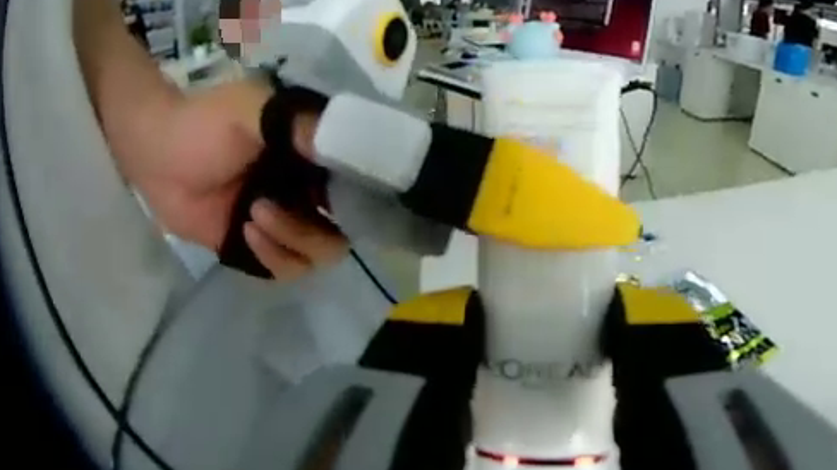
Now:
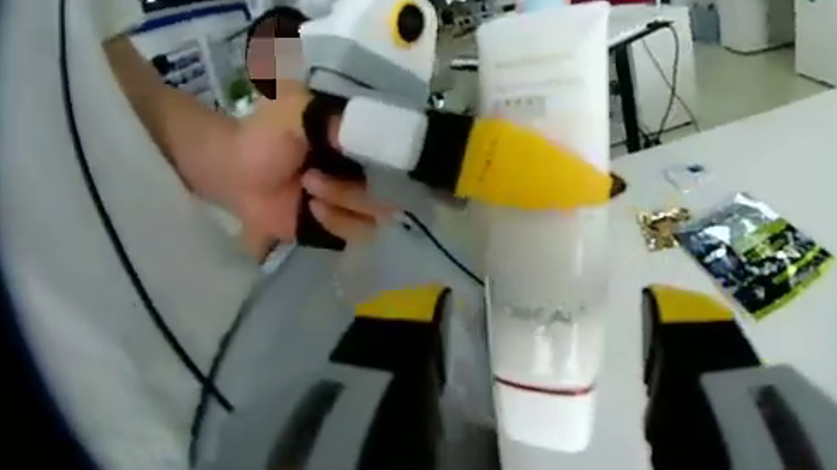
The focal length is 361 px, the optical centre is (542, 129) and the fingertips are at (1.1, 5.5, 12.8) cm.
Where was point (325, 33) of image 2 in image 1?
[307, 21]
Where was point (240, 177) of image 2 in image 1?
[168, 162]
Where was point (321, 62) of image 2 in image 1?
[297, 52]
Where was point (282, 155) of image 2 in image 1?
[221, 152]
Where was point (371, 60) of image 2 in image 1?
[349, 65]
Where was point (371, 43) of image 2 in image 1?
[352, 47]
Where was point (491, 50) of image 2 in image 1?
[506, 87]
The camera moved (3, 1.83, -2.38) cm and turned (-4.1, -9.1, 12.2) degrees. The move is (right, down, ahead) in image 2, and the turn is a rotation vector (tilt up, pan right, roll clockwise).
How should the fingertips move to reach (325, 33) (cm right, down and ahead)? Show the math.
Match in image 1: (307, 21)
Lens distortion: too large to triangulate
Depth ≈ 14.2 cm
Right of the camera ≈ -10.2 cm
Down from the camera ≈ -4.5 cm
Offset = (right, down, depth) − fingertips = (-10.2, -4.5, 14.2) − (1.1, 5.5, 12.8) = (-11.3, -10.0, 1.4) cm
Between the fingers? no
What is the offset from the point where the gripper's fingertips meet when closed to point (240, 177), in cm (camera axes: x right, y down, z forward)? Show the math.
Match in image 1: (168, 162)
Lens distortion: too large to triangulate
Depth ≈ 13.4 cm
Right of the camera ≈ -15.4 cm
Down from the camera ≈ 2.5 cm
Offset = (right, down, depth) − fingertips = (-15.4, 2.5, 13.4) − (1.1, 5.5, 12.8) = (-16.5, -3.0, 0.6) cm
Between the fingers? no
